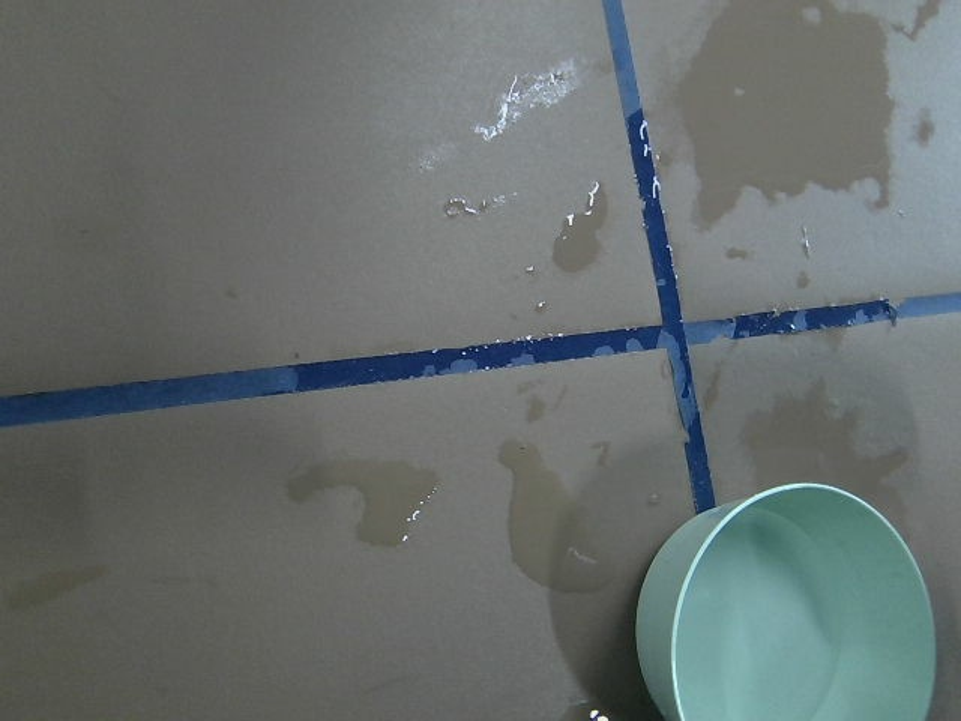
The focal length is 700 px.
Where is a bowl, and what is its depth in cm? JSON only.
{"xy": [786, 607], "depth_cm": 29.6}
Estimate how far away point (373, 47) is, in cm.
27.9
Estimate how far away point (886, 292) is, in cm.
34.4
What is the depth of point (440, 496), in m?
0.26
